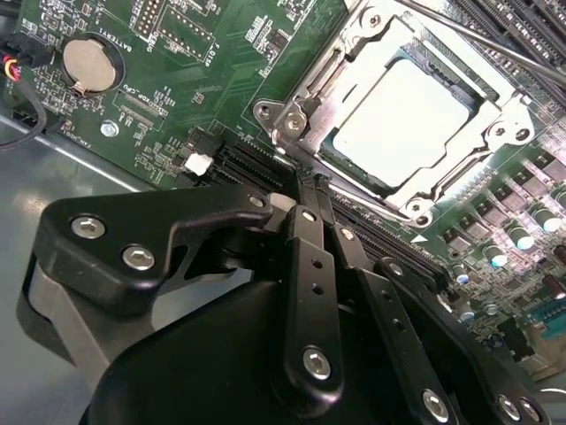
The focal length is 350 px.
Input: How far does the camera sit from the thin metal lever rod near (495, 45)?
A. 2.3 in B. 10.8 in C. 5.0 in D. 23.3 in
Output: C
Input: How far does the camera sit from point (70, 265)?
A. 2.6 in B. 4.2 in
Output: A
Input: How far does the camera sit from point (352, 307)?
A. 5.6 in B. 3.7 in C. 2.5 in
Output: B
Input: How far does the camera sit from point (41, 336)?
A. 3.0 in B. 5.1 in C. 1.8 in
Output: A
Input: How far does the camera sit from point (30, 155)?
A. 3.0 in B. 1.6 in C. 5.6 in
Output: C
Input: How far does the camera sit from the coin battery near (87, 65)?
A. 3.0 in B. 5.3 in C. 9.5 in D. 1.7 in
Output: B
